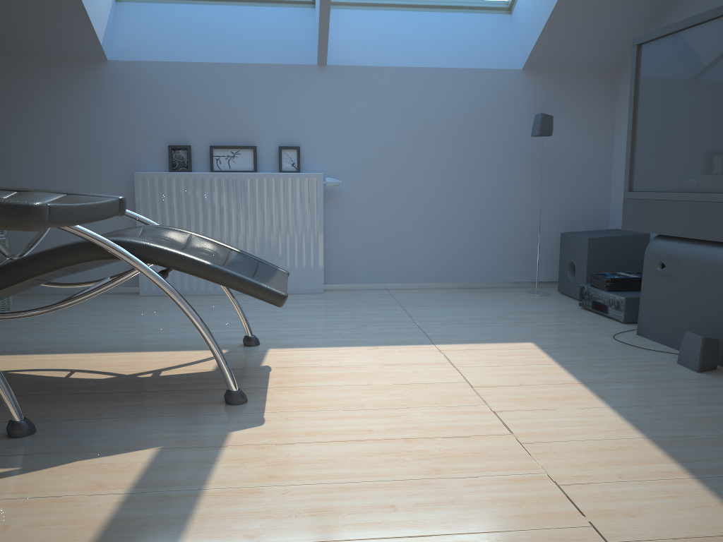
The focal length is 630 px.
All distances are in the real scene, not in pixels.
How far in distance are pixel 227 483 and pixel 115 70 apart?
3289 millimetres

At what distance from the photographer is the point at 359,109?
4.17 meters

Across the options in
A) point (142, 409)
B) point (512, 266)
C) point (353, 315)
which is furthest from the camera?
point (512, 266)

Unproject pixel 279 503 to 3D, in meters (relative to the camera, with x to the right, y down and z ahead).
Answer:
(-0.19, 0.53, 1.43)

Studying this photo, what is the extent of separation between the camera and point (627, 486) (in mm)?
1516

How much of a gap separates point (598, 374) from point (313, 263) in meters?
2.18

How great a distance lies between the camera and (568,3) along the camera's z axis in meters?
3.69

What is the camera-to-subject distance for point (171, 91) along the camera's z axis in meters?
4.04

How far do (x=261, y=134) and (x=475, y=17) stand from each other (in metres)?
1.73

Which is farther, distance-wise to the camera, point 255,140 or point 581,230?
point 581,230

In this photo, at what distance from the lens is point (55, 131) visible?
400 cm

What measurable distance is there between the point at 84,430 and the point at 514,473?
1235 mm

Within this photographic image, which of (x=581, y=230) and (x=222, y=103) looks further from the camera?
(x=581, y=230)

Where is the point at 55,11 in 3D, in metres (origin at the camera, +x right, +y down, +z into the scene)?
(-1.74, -1.48, 3.57)

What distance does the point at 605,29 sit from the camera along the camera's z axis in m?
3.92

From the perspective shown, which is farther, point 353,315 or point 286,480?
point 353,315

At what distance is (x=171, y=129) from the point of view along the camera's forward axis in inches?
160

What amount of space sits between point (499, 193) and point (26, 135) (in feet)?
10.3

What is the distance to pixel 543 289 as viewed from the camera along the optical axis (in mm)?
4369

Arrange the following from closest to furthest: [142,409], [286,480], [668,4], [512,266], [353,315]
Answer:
[286,480] → [142,409] → [353,315] → [668,4] → [512,266]

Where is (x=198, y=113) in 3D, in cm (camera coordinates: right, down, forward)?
(-106, -102, 407)

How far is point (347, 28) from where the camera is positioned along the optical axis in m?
4.25

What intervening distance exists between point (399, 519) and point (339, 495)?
17cm
